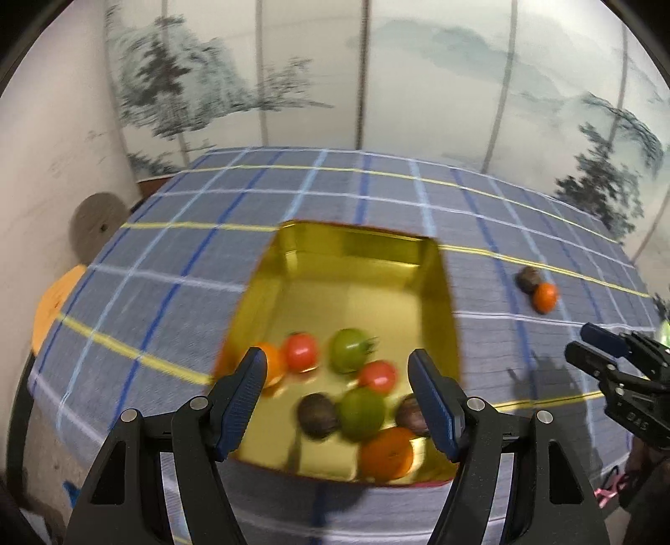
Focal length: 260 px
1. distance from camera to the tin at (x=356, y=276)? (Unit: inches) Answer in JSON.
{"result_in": 11.2}
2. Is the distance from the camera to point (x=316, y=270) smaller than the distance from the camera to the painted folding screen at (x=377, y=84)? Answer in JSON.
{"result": true}
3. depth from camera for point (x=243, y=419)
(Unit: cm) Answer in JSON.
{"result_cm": 7.8}
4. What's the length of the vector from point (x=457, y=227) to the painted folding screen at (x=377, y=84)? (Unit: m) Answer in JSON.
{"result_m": 0.643}
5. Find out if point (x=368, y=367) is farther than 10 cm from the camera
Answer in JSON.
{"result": true}
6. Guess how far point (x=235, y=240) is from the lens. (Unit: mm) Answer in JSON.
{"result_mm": 325}
